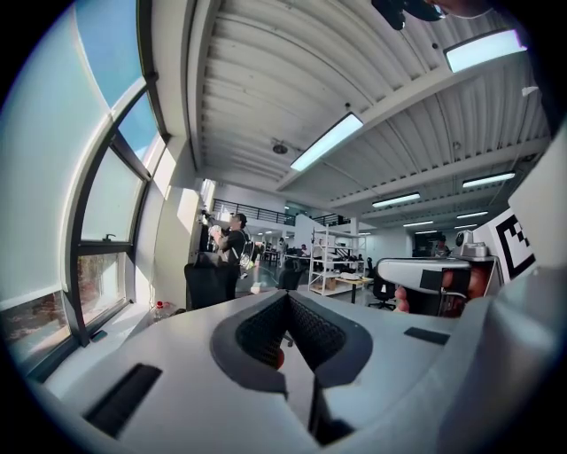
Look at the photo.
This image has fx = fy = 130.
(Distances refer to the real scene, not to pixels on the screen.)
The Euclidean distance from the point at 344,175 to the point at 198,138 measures 2.7 meters.
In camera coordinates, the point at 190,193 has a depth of 1.4 meters.
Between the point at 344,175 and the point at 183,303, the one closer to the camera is the point at 183,303.
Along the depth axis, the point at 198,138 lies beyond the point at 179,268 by 0.3 meters.
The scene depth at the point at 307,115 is 1.3 meters.
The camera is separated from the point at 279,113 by 1.4 meters.
